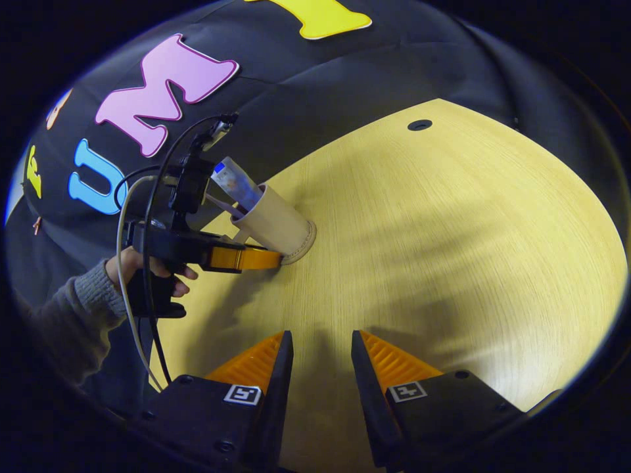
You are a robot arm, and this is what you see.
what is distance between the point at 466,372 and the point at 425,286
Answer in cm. 11.6 cm
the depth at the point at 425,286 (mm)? 170 mm
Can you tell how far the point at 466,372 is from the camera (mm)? 60 mm
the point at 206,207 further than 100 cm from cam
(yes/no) no
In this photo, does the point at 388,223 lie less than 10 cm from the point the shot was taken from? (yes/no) no
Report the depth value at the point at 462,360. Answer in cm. 10.8 cm
